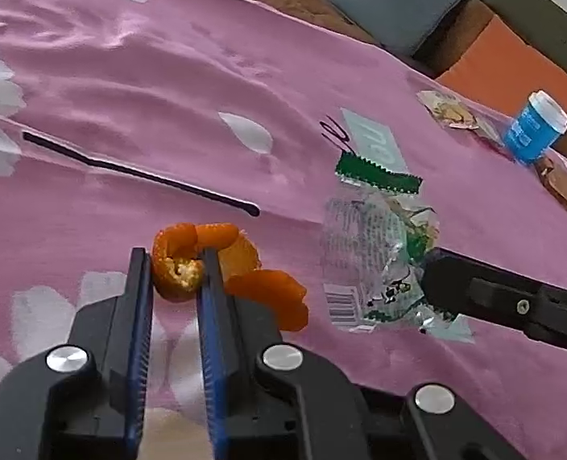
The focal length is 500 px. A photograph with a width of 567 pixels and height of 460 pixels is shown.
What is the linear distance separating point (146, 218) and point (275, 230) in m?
0.068

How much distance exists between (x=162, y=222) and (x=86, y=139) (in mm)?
56

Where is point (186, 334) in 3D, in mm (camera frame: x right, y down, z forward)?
(-35, 40, 184)

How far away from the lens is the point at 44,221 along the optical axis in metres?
0.179

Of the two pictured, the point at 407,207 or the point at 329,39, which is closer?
the point at 407,207

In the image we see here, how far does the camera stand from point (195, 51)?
310 mm

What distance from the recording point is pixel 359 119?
1.253ft

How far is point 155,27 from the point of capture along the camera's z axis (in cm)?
31.5

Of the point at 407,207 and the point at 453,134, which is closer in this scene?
the point at 407,207

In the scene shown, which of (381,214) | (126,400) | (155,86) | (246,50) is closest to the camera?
(126,400)

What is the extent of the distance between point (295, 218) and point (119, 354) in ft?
0.612

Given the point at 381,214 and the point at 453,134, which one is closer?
the point at 381,214

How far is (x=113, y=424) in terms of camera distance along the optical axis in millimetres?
70

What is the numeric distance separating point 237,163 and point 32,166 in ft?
0.368

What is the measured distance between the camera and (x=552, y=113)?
1.629ft

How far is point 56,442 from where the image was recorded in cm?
6.7

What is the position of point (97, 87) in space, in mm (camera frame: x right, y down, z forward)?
(-99, -76, 243)

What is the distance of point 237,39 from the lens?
14.38 inches

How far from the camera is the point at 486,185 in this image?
432mm

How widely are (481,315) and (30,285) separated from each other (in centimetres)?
16.1

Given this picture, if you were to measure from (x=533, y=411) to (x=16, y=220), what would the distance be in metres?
0.306

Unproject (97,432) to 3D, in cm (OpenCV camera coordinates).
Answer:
(-2.7, 3.3, 6.9)

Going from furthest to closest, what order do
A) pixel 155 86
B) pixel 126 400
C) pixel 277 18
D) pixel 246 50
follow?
pixel 277 18, pixel 246 50, pixel 155 86, pixel 126 400
